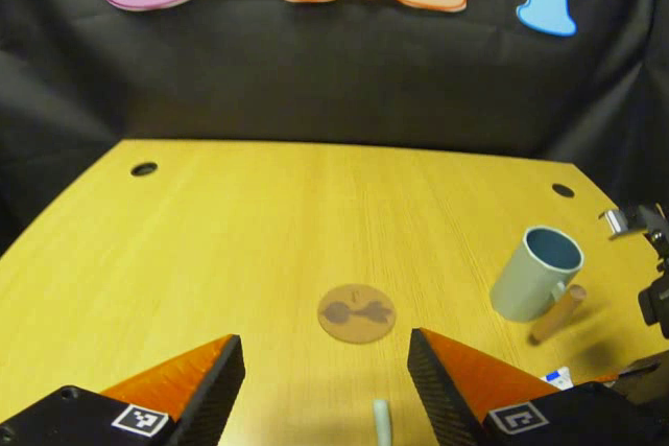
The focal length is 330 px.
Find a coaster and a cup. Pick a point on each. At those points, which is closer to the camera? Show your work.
Coaster: pixel (356, 313), depth ≈ 31.9 cm
Cup: pixel (536, 273), depth ≈ 26.7 cm
Compare the depths: 26.7 < 31.9
Closer to the camera: cup
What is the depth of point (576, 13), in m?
0.504
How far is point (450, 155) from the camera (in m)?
0.708
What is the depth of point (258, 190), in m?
0.526
